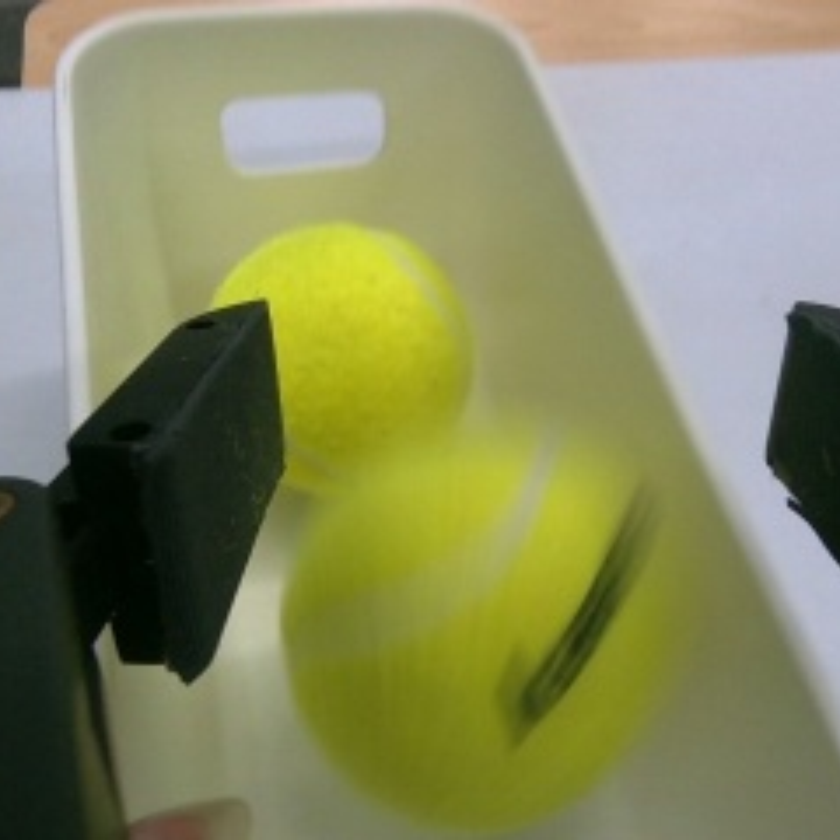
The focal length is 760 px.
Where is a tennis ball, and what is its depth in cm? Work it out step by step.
Position in the image: (372, 355)
Endpoints: (304, 228), (395, 440)
Span in the image = sqrt((395 - 304)^2 + (440 - 228)^2) = 231 px
Actual span ≈ 5.4 cm
Depth = focal length * actual span / span in the image = 760 * 5.4 / 231 = 17.8 cm
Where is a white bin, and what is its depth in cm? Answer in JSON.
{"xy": [733, 771], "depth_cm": 12.3}
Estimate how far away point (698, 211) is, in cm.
29.3
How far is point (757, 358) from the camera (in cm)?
25.7
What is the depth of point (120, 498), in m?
0.075
